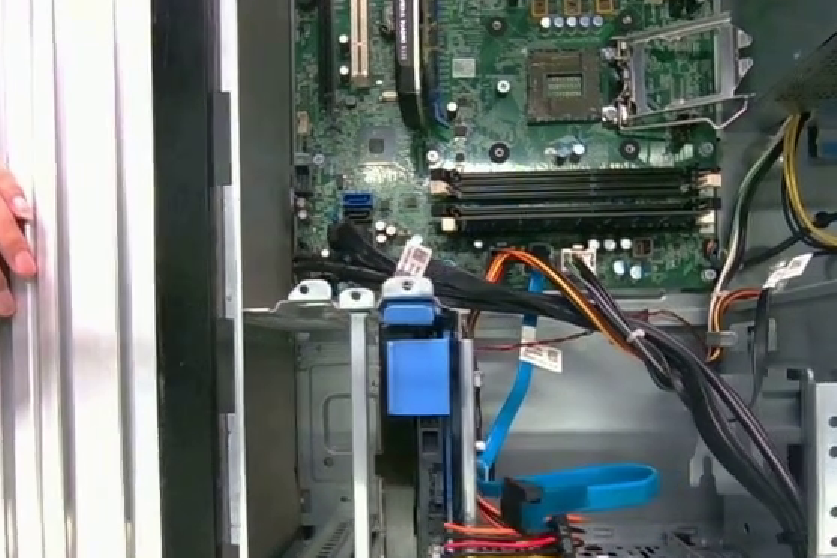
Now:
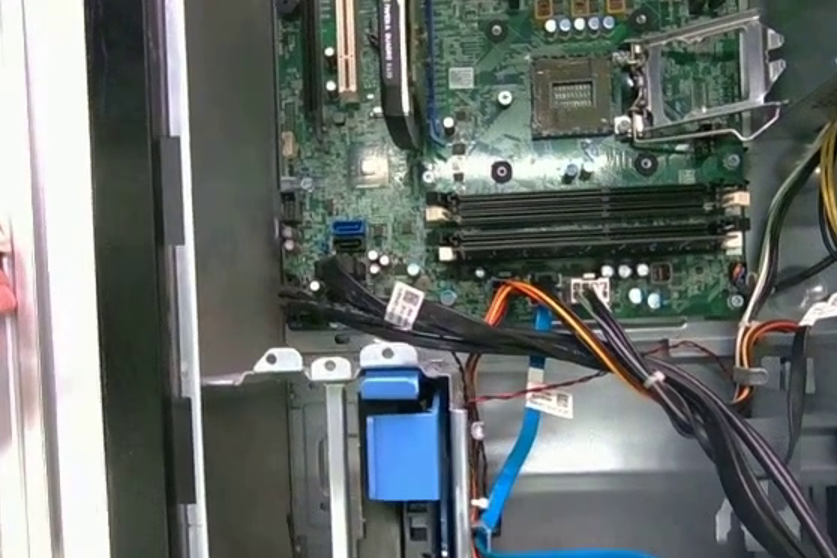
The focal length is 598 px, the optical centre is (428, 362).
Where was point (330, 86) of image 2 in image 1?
[343, 70]
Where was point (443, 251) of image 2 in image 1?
[445, 221]
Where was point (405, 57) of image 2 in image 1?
[418, 42]
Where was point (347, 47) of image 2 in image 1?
[360, 35]
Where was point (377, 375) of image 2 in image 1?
[397, 304]
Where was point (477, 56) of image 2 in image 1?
[478, 48]
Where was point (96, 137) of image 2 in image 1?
[158, 89]
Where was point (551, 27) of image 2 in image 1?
[545, 24]
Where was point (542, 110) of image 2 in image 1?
[536, 98]
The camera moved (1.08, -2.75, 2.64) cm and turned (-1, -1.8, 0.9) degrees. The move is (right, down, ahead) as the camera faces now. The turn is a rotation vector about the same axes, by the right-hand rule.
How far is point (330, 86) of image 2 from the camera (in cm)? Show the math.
Match in image 1: (343, 70)
Lens distortion: small
Corrected for the turn = (343, 70) rotated by (1, 1.8, -0.9) degrees = (357, 59)
Disparity in x = 357 - 330 = 27 px
Pixels from centre = 357 - 428 = -71 px
Depth = (focal length × move right - pixels from centre × move ahead) / disparity = (598 × 1.08 - (-71) × 2.64) / 27 = (645.84 - (-187.44)) / 27 = 833.28 / 27 = 30.9 cm
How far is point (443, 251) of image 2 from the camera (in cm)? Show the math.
Match in image 1: (445, 221)
Lens distortion: small
Corrected for the turn = (445, 221) rotated by (1, 1.8, -0.9) degrees = (462, 209)
Disparity in y = 209 - 251 = -42 px
Pixels from centre = 209 - 362 = -153 px
Depth = (focal length × move down - pixels from centre × move ahead) / disparity = (598 × (-2.75) - (-153) × 2.64) / (-42) = (-1644.5 - (-403.92)) / (-42) = -1240.58 / (-42) = 29.5 cm
